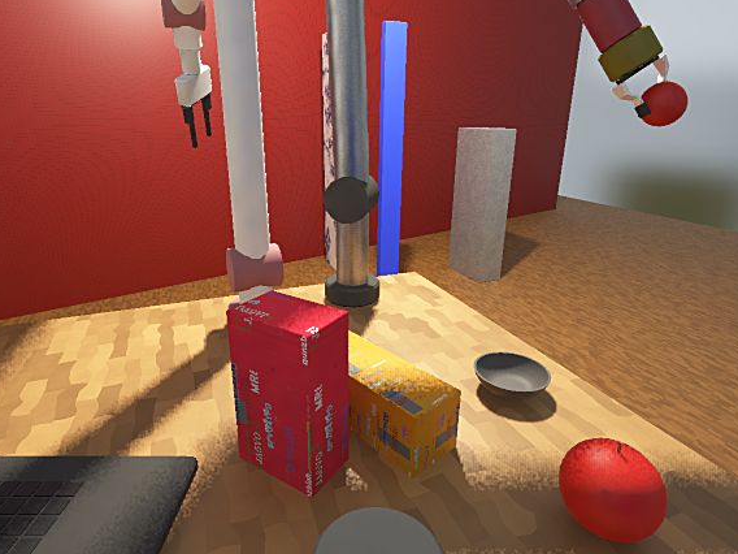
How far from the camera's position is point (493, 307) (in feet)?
8.05

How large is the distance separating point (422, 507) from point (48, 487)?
13.24 inches

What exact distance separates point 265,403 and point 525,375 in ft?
1.16

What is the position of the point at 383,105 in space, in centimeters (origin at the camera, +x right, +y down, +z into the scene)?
(6.6, -77.8, 200.4)

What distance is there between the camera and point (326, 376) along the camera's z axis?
0.39 metres

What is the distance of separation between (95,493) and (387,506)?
26.0 centimetres

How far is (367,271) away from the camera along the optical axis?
2.724 feet

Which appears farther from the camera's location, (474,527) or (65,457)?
(65,457)

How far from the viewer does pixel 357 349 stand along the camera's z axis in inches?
20.85

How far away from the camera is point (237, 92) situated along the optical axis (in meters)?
0.61

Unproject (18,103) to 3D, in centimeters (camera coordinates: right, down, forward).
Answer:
(-162.6, -80.5, 200.7)

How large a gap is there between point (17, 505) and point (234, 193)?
437mm

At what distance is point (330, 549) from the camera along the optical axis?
22.9 cm

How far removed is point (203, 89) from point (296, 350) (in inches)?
34.78

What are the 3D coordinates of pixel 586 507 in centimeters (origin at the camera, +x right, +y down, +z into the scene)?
(17.1, 18.2, 36.0)

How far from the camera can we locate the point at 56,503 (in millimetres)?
383

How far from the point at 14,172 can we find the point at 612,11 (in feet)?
8.21

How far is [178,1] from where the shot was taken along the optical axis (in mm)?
837

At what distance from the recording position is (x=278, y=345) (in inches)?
14.78
